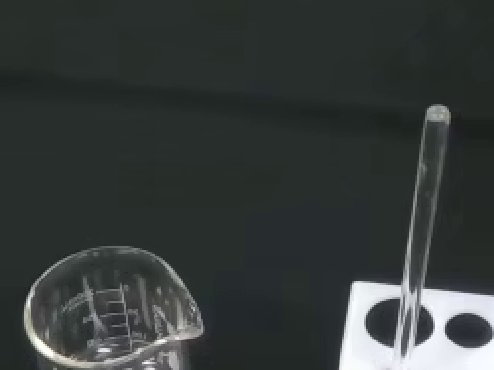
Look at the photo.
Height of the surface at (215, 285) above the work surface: 0.0 cm
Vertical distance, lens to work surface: 49.6 cm
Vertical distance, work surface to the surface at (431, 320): 7.9 cm
